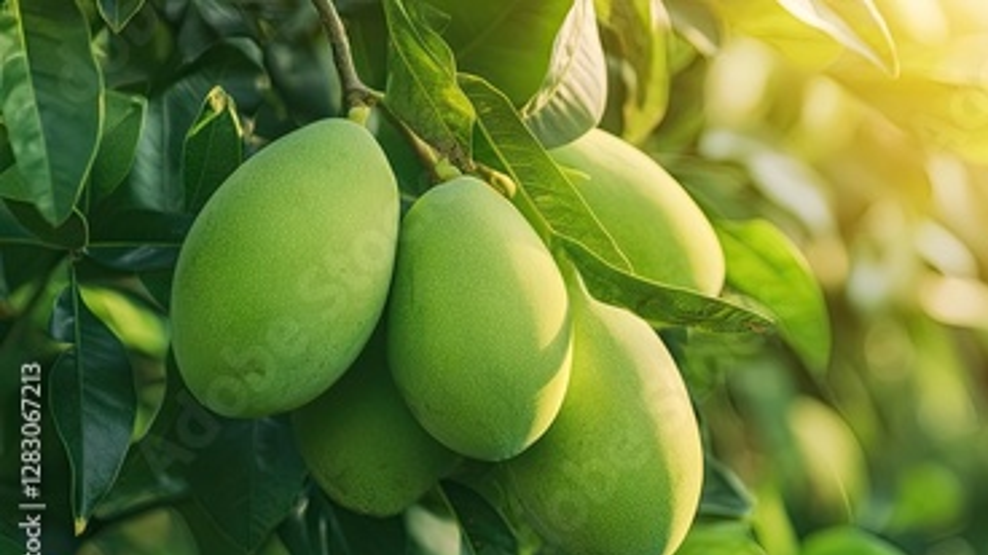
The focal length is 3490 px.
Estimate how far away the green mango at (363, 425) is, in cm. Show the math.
Edge pixels: (333, 386), (407, 508)
True size ≈ 5.2 cm
Size in pixels = √((407 − 333)² + (508 − 386)²) = 143 px
Depth = focal length × true size / size in pixels = 3490 × 5.2 / 143 = 126.9 cm
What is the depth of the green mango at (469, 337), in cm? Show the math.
Edge pixels: (479, 180), (479, 460)
True size ≈ 9.8 cm
Size in pixels = 460 − 180 = 280 px
Depth = focal length × true size / size in pixels = 3490 × 9.8 / 280 = 122.2 cm
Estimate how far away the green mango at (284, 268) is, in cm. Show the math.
Edge pixels: (361, 125), (216, 413)
True size ≈ 11.2 cm
Size in pixels = √((361 − 216)² + (413 − 125)²) = 322 px
Depth = focal length × true size / size in pixels = 3490 × 11.2 / 322 = 121.4 cm
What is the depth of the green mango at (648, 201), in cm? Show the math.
Edge pixels: (589, 130), (710, 296)
True size ≈ 7.7 cm
Size in pixels = √((710 − 589)² + (296 − 130)²) = 205 px
Depth = focal length × true size / size in pixels = 3490 × 7.7 / 205 = 131.1 cm
